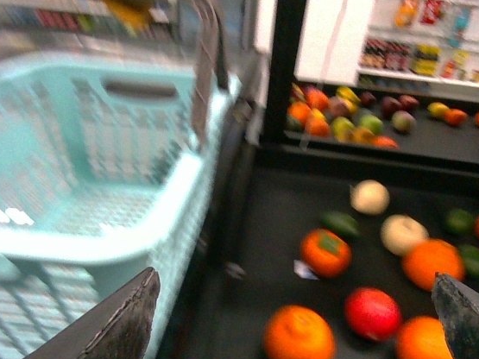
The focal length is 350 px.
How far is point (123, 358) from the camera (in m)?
0.08
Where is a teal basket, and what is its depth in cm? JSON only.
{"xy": [101, 183], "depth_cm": 55.0}
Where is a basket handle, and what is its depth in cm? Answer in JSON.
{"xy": [211, 59], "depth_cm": 26.3}
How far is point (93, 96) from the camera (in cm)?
49.6
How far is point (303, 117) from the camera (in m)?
1.23
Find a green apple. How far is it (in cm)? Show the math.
Pixel: (369, 121)
Endpoints: (361, 116), (382, 129)
Size in the image = √((382 - 361)² + (129 - 116)²) = 25 px
Actual size ≈ 9.1 cm
Depth = focal length × actual size / size in the image = 350 × 9.1 / 25 = 127.4 cm
